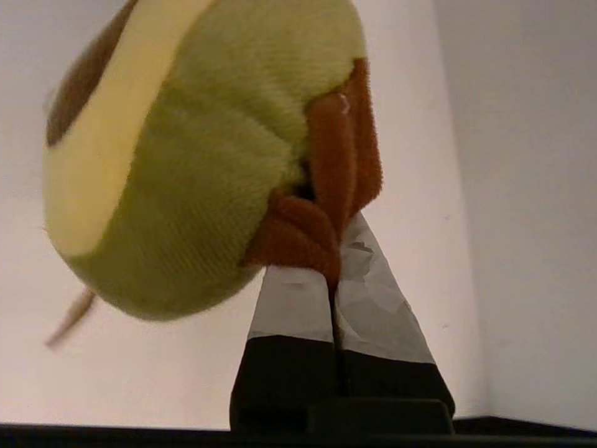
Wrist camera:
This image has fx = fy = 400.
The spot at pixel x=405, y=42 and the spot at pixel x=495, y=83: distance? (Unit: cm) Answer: I get 11 cm.
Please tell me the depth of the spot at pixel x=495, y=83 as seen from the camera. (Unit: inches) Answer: The spot at pixel x=495, y=83 sits about 16 in away.
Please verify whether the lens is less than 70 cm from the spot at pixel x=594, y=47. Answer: yes
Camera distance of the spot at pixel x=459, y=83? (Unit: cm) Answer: Maybe 44 cm.
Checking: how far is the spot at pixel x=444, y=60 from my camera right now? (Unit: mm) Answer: Its depth is about 460 mm.
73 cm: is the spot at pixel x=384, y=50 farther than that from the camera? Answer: no
